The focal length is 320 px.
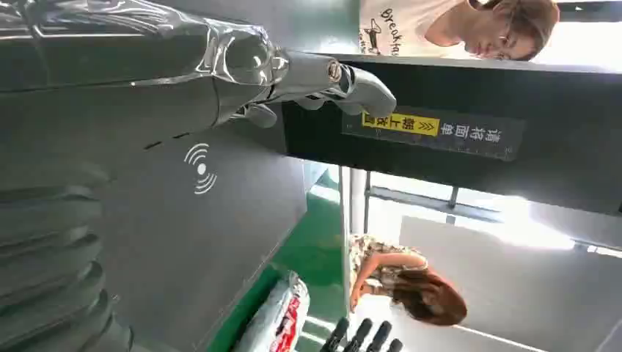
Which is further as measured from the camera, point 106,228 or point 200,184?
point 200,184

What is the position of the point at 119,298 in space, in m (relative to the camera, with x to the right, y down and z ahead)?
(-0.163, 0.099, 0.257)

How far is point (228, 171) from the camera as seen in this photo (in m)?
0.371

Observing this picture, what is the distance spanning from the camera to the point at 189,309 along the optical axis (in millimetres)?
342

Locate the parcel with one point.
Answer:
[277, 319]

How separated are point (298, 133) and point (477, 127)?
0.775 ft

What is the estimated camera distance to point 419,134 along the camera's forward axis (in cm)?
37.1

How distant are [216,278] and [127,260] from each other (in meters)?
0.136

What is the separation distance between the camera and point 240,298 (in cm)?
44.3

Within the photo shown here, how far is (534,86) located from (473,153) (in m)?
0.087

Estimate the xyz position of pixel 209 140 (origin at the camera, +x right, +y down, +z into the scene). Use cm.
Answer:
(-11.4, -4.0, 33.4)

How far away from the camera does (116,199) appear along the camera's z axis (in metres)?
0.241

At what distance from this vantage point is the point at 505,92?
307 millimetres

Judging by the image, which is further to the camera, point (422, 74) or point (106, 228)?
point (422, 74)

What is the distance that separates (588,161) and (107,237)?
42.9cm

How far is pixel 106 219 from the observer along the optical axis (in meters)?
0.237

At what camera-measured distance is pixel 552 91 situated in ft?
0.944
